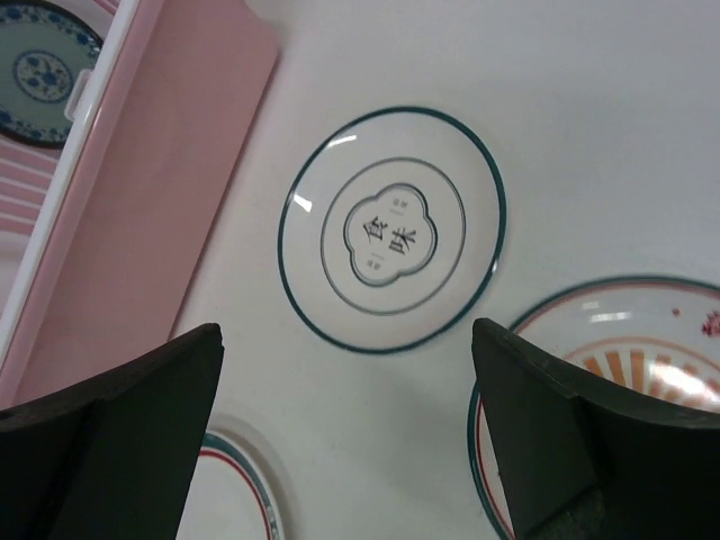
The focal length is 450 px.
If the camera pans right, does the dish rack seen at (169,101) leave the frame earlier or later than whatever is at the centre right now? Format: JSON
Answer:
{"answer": "earlier"}
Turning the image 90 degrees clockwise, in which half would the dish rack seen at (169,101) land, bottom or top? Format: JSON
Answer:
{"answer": "top"}
